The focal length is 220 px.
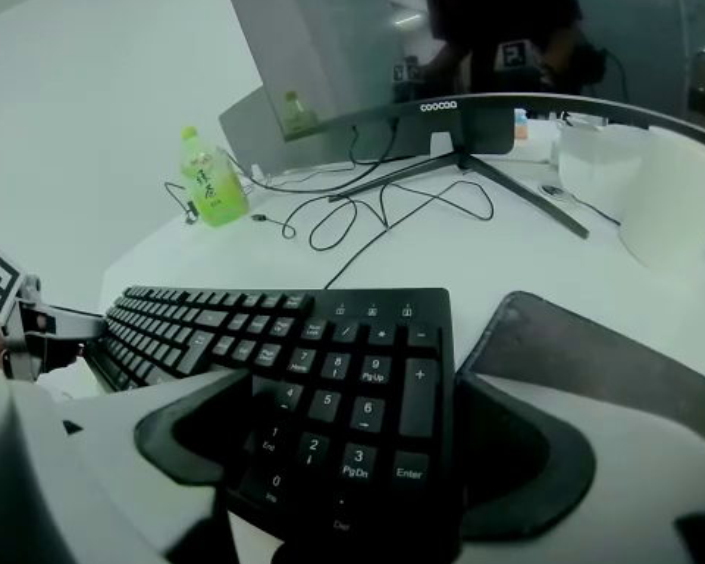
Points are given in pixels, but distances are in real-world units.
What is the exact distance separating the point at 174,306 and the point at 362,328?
0.149m

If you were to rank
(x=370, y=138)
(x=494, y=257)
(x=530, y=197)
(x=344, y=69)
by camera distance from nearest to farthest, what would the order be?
(x=494, y=257), (x=530, y=197), (x=344, y=69), (x=370, y=138)

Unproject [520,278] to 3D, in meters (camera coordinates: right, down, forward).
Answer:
(0.125, -0.001, 0.143)

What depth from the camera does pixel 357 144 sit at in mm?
432

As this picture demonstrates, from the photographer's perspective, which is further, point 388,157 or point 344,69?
point 388,157

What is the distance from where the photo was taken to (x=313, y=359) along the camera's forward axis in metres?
0.108

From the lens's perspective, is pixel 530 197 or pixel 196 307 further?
pixel 530 197

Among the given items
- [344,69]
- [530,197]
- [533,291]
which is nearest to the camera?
[533,291]

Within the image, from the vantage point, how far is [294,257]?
23.8 cm

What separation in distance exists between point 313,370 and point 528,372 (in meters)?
0.108

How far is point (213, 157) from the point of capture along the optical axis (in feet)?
1.074

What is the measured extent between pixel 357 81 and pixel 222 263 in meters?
0.306

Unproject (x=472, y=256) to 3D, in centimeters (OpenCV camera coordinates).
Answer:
(10.0, -2.1, 17.2)

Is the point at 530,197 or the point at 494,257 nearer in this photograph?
the point at 494,257

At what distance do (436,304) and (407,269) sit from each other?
6.6 centimetres

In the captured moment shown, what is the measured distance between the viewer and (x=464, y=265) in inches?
6.61

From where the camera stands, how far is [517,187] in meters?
0.207

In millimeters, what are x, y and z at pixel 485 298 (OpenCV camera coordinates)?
(92, 13, 141)

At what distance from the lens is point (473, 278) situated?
15.6 cm

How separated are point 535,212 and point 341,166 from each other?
426mm

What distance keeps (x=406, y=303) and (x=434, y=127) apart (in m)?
0.361

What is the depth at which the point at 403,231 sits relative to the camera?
22.3cm

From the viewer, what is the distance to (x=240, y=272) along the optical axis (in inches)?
9.76
